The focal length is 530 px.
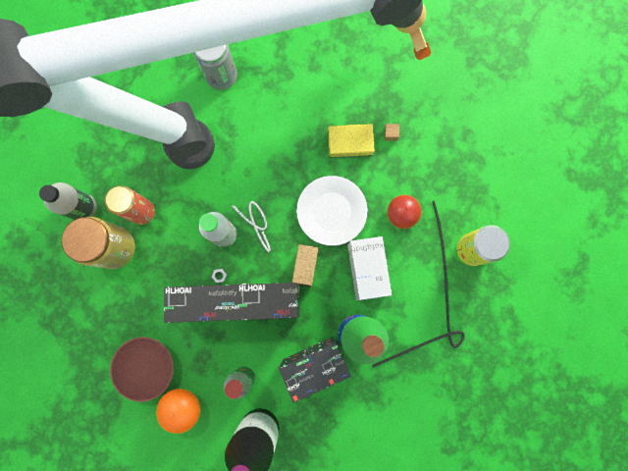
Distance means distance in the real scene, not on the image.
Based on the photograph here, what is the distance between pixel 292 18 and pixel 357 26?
475mm

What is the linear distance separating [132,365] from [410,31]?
81.0 cm

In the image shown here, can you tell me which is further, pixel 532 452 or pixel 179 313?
pixel 532 452

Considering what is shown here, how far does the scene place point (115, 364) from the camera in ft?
3.341

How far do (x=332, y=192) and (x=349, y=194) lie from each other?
36mm

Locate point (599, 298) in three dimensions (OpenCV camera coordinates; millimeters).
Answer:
(569, 126, 1063)

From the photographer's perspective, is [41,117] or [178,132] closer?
[178,132]

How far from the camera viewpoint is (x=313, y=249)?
98.6cm

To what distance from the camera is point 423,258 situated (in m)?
1.072

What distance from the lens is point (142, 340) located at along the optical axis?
102.5 centimetres

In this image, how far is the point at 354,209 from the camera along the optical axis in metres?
1.076

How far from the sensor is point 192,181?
1.090m

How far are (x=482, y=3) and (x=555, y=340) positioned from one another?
72.0cm

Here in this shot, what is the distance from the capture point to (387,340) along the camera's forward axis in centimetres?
86.0

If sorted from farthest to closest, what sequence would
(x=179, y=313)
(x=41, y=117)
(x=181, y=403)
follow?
(x=41, y=117), (x=181, y=403), (x=179, y=313)

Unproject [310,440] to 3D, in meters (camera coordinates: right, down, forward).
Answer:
(-0.007, 0.395, 1.028)

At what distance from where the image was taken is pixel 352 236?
3.471 ft

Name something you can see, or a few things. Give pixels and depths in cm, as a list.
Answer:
- box (369, 268): 99.4 cm
- jar (217, 67): 100.5 cm
